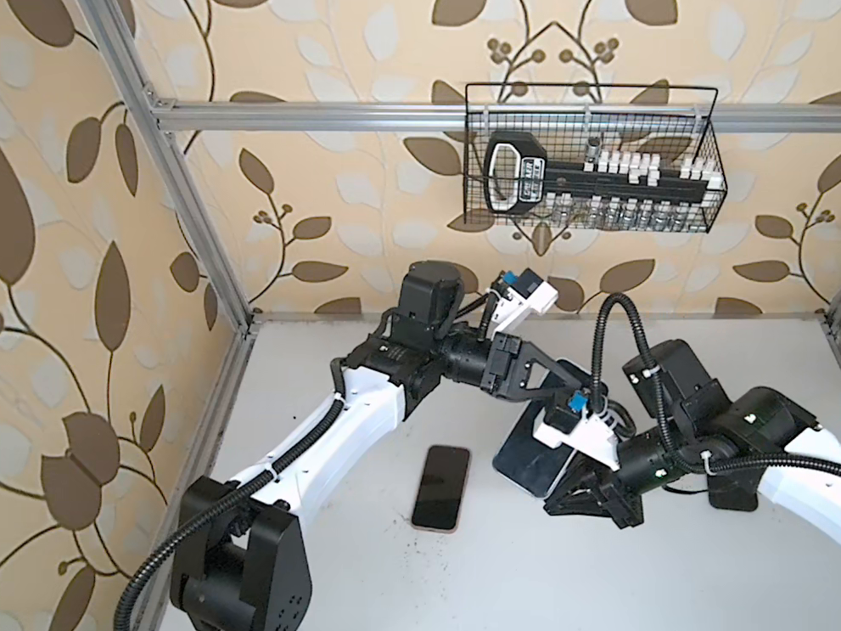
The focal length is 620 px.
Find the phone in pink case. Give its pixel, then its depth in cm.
(440, 498), 96.9 cm
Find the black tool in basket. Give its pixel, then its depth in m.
(519, 178), 0.853 m
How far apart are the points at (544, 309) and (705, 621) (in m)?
0.501
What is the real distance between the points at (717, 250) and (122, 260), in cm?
97.1
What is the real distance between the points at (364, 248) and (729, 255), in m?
0.667
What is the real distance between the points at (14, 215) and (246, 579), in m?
0.565
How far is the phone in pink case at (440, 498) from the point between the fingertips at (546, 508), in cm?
31.3
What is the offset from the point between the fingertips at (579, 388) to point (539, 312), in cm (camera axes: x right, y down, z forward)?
-4.3, -8.6, 1.6
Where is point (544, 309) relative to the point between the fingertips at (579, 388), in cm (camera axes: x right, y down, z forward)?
-3.7, -8.9, 1.7
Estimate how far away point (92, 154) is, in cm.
84.4
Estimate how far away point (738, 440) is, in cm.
51.6
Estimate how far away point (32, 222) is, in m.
0.729
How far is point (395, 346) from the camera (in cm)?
65.4
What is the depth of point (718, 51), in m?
0.870
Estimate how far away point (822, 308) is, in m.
1.251
